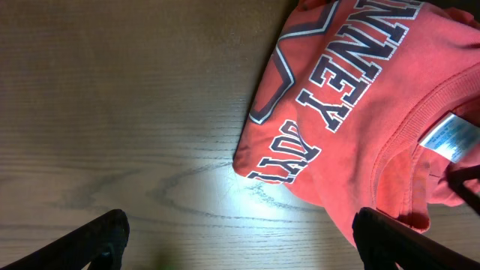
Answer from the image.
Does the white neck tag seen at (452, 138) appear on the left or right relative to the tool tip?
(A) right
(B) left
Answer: (A) right
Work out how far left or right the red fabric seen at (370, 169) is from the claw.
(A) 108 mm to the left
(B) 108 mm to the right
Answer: (B) 108 mm to the right
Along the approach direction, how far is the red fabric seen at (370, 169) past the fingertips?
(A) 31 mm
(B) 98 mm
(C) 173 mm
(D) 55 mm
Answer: (B) 98 mm
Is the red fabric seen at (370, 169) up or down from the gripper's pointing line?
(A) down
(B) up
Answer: (A) down
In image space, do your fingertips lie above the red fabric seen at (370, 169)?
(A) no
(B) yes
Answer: (A) no
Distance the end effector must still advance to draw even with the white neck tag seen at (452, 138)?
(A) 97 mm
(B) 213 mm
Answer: (A) 97 mm
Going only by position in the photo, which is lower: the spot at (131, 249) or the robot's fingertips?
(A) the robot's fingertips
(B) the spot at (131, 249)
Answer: (B) the spot at (131, 249)
